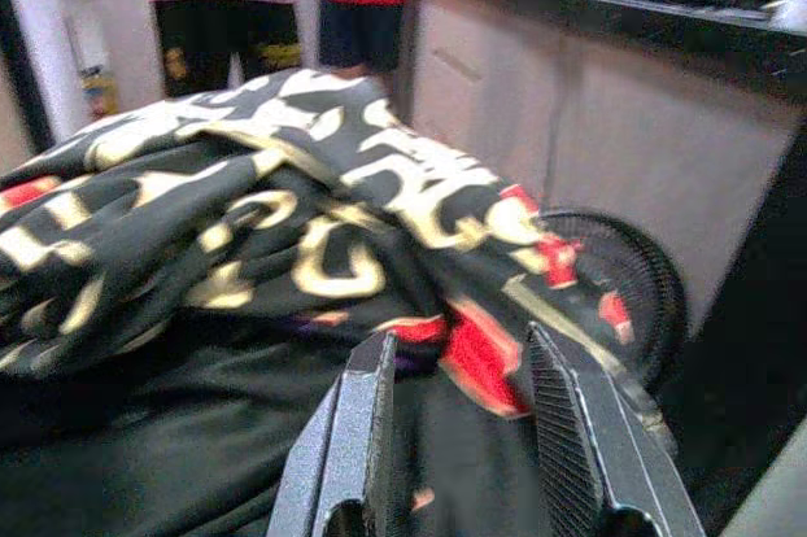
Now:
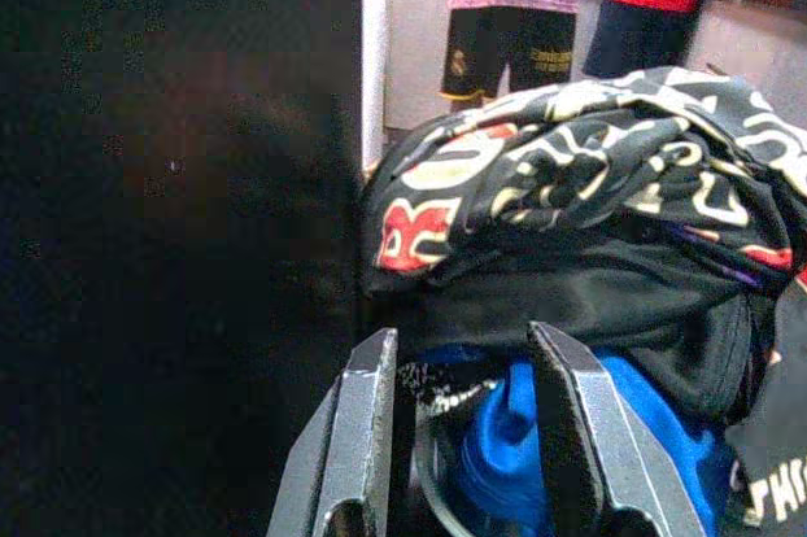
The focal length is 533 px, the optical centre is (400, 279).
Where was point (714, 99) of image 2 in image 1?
[336, 113]
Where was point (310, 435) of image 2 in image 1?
on the gripper
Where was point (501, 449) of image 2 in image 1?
out of view
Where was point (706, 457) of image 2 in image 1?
out of view
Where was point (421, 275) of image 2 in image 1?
out of view
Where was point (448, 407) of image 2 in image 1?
out of view
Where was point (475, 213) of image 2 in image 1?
out of view
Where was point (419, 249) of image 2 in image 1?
out of view
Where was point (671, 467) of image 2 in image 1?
on the gripper
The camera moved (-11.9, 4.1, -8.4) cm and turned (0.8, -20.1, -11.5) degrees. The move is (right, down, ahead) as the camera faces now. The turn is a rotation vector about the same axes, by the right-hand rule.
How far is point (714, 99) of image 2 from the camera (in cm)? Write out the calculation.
Same point in image 1: (336, 113)
Lens distortion: small
Without the rotation = (336, 113) rotated by (-0.8, 20.1, 11.5) degrees = (559, 126)
Disparity in x = 559 - 714 = -155 px
Pixels from centre = 559 - 400 = 159 px
Depth = (focal length · move right - pixels from centre · move ahead) / disparity = (533 · (-11.9) - 159 · (-8.4)) / (-155) = (-6342.7 - (-1335.6)) / (-155) = -5007.1 / (-155) = 32.3 cm
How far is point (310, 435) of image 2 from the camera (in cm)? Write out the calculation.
Same point in image 1: it moves with the camera, so can't triangulate
Depth ≈ 7.9 cm
